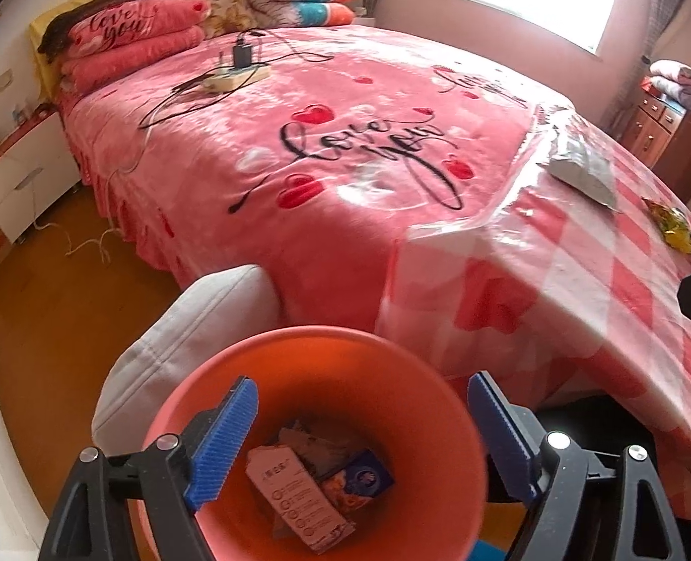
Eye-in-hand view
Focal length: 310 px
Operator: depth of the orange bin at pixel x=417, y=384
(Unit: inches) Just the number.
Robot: 7.9
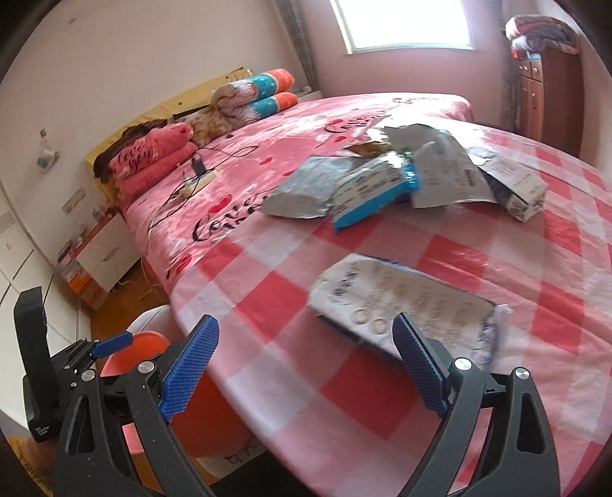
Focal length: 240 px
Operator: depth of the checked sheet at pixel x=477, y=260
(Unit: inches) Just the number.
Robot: 6.3
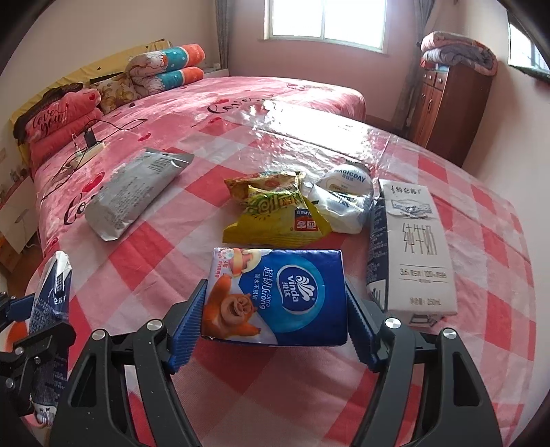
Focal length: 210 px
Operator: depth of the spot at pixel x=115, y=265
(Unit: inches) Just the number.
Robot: 5.9
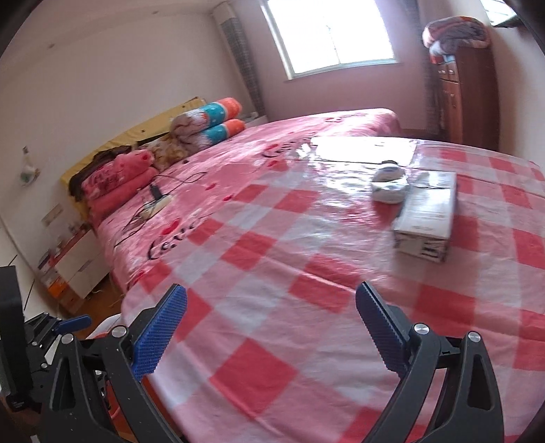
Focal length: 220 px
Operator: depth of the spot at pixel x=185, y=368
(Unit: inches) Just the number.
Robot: 6.0
